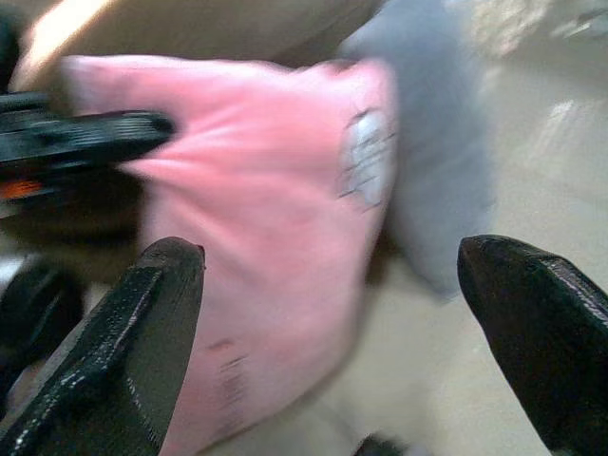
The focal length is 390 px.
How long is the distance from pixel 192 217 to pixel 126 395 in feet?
0.748

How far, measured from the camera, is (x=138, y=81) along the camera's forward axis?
0.847ft

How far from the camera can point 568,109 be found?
86.5cm

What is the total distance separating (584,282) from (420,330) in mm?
538

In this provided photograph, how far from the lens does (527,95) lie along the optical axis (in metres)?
0.898

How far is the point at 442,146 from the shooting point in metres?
0.457

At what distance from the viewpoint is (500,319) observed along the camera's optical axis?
0.085 meters

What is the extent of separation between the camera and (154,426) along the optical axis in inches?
2.76

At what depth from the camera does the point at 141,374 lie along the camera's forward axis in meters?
0.065

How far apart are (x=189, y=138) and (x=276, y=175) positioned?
71mm

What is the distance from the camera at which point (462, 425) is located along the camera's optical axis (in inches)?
19.50

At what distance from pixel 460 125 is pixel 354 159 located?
0.200 m

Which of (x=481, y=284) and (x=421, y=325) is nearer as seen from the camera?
(x=481, y=284)

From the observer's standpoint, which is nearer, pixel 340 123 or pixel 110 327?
pixel 110 327

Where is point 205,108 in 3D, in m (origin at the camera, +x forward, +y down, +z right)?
(0.274, -0.083, -0.069)

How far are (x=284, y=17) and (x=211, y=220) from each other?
248mm

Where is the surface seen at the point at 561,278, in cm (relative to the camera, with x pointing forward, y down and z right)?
(6.9, 0.9, 4.6)

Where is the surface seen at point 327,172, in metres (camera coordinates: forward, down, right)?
(0.329, -0.046, 0.021)

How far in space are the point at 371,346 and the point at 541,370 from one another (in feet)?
1.702

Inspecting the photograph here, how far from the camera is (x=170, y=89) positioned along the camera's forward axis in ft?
0.868

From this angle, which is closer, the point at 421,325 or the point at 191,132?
the point at 191,132

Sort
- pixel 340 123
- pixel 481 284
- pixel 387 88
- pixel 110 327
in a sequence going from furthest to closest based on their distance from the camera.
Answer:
pixel 387 88 > pixel 340 123 > pixel 481 284 > pixel 110 327

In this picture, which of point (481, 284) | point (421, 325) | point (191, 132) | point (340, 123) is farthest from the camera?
point (421, 325)
